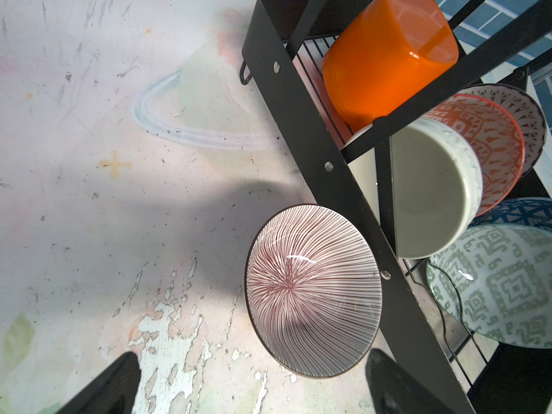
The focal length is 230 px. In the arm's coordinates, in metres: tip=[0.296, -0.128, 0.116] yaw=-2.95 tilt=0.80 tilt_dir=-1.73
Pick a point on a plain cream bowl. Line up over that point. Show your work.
Plain cream bowl: at (437, 173)
Spot straight below the gripper: (203, 328)
Gap right in the image ≈ 0.136 m
Gap up in the image ≈ 0.099 m
Image right, in the arm's axes = (cos(yaw), sin(yaw)) = (cos(-2.95), sin(-2.95)) = (-0.982, -0.190)
Image up, in the arm's axes = (-sin(yaw), cos(yaw)) = (0.190, -0.982)
Move = gap right × image right + gap up × image up = 0.136 × (-0.982, -0.190) + 0.099 × (0.190, -0.982) = (-0.115, -0.123) m
Goal = tip + move = (0.296, -0.128) + (-0.115, -0.123) = (0.181, -0.251) m
Distance to move = √((-0.115)² + (-0.123)²) = 0.168 m
Lined up to begin with (within 0.02 m)? 0.168 ≥ 0.02, so no
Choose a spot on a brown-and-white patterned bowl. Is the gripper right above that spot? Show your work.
Brown-and-white patterned bowl: at (313, 279)
Spot straight below the gripper: (203, 328)
Gap right in the image ≈ 0.096 m
Gap up in the image ≈ 0.036 m
Image right, in the arm's axes = (cos(yaw), sin(yaw)) = (cos(-2.95), sin(-2.95)) = (-0.982, -0.190)
Image up, in the arm's axes = (-sin(yaw), cos(yaw)) = (0.190, -0.982)
Move = gap right × image right + gap up × image up = 0.096 × (-0.982, -0.190) + 0.036 × (0.190, -0.982) = (-0.087, -0.054) m
Goal = tip + move = (0.296, -0.128) + (-0.087, -0.054) = (0.209, -0.182) m
Distance to move = √((-0.087)² + (-0.054)²) = 0.102 m
Lined up (within 0.02 m)? 0.102 ≥ 0.02, so no
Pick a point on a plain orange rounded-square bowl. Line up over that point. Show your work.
Plain orange rounded-square bowl: at (393, 50)
Spot straight below the gripper: (203, 328)
Gap right in the image ≈ 0.126 m
Gap up in the image ≈ 0.203 m
Image right, in the arm's axes = (cos(yaw), sin(yaw)) = (cos(-2.95), sin(-2.95)) = (-0.982, -0.190)
Image up, in the arm's axes = (-sin(yaw), cos(yaw)) = (0.190, -0.982)
Move = gap right × image right + gap up × image up = 0.126 × (-0.982, -0.190) + 0.203 × (0.190, -0.982) = (-0.085, -0.223) m
Goal = tip + move = (0.296, -0.128) + (-0.085, -0.223) = (0.211, -0.351) m
Distance to move = √((-0.085)² + (-0.223)²) = 0.239 m
Lined up to begin with (within 0.02 m)? 0.239 ≥ 0.02, so no
